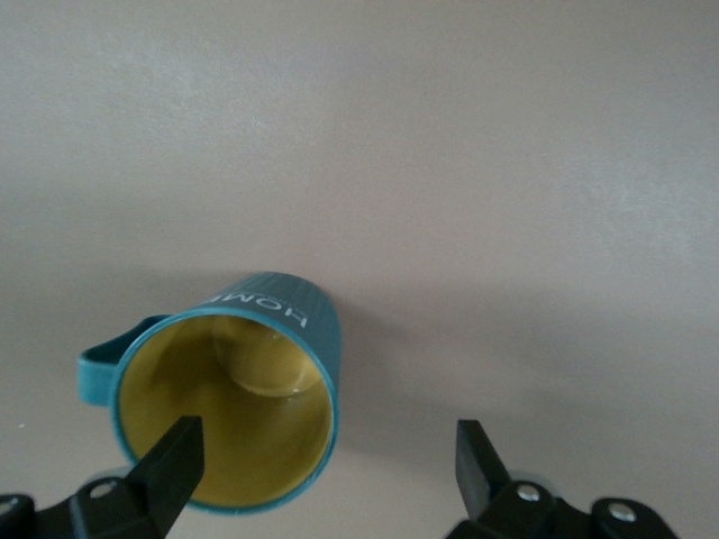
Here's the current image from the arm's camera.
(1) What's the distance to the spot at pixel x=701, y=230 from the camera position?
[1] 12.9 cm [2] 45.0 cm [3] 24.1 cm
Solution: [3] 24.1 cm
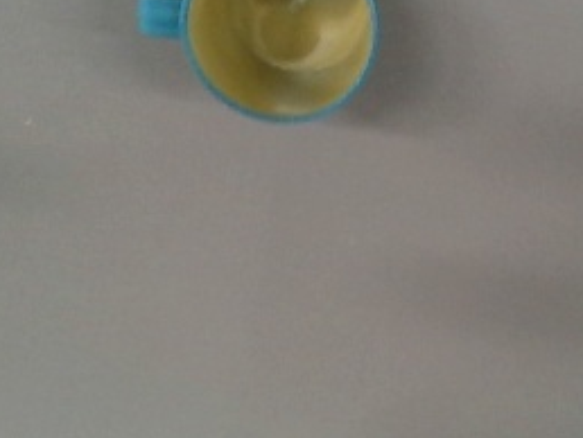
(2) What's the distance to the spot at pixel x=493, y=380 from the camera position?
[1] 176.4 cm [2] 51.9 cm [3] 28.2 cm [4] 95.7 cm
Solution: [2] 51.9 cm
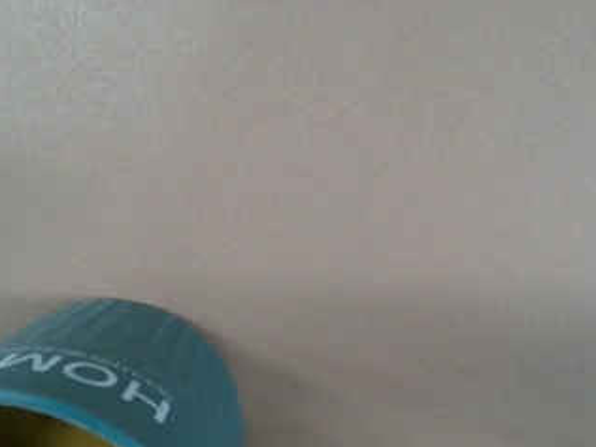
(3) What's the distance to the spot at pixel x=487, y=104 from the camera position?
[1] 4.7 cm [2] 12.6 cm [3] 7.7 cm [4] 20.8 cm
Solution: [4] 20.8 cm
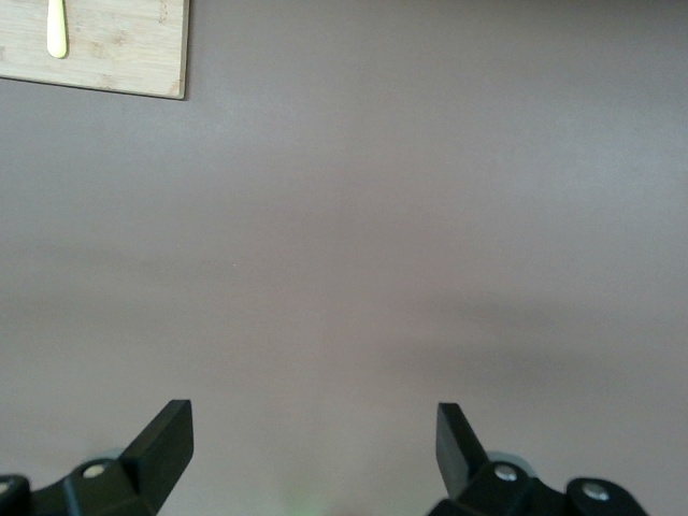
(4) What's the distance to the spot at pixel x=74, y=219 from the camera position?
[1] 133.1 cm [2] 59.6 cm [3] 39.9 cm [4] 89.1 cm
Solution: [2] 59.6 cm
